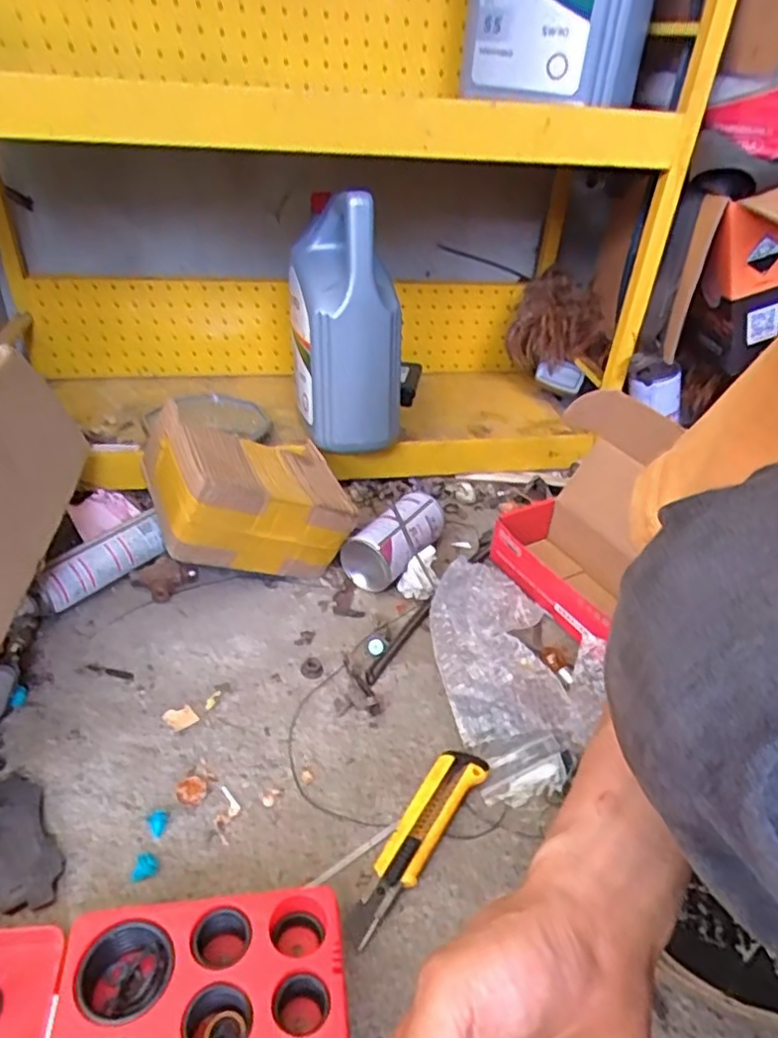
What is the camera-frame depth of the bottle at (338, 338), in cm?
80.2
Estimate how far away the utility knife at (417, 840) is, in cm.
49.6
